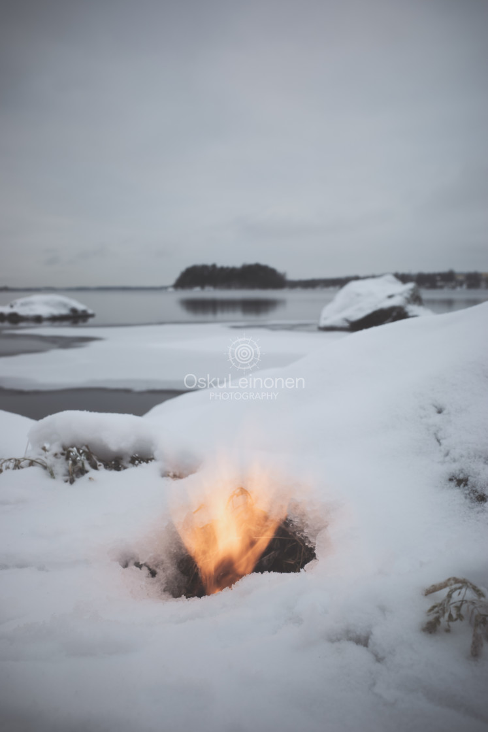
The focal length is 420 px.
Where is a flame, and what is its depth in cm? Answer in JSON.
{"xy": [229, 532], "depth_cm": 80.4}
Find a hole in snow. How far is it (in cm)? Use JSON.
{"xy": [195, 581], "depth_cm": 77.6}
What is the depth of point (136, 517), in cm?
79.3
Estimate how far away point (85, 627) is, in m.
0.57
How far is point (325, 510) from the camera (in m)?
0.78
